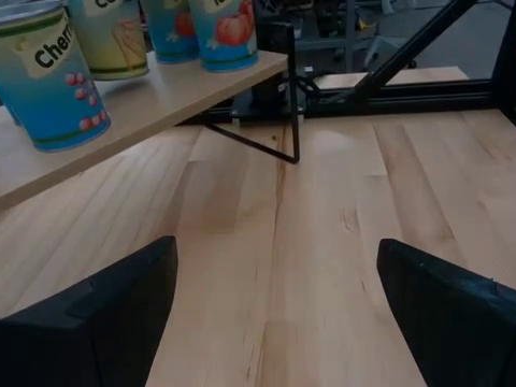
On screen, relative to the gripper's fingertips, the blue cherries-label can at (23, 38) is higher.
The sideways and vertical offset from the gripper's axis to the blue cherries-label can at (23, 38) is 6.7 inches to the left and 3.1 inches up.
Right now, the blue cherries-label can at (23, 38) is 9.8 inches from the gripper tips.
